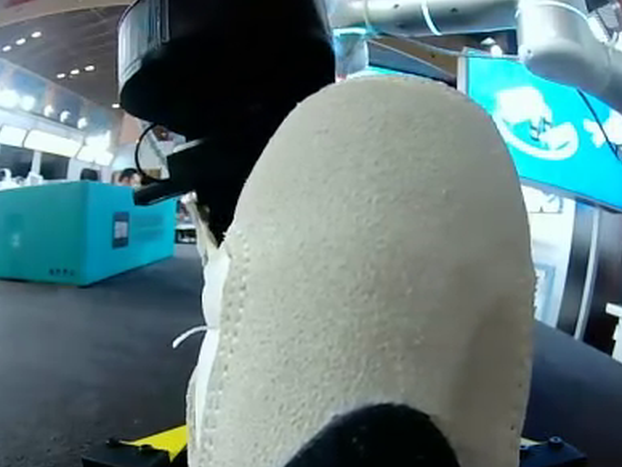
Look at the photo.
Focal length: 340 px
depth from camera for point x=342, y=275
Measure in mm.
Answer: Close to 55 mm.
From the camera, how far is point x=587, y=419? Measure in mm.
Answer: Close to 140 mm.
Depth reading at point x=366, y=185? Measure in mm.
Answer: It's 59 mm away.
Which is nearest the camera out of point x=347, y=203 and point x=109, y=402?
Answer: Point x=347, y=203 is closest.
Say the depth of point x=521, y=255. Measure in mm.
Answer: The camera is 57 mm from point x=521, y=255.
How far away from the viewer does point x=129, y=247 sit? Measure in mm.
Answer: Roughly 509 mm from the viewpoint.
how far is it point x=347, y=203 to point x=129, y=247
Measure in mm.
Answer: Around 546 mm, point to point.
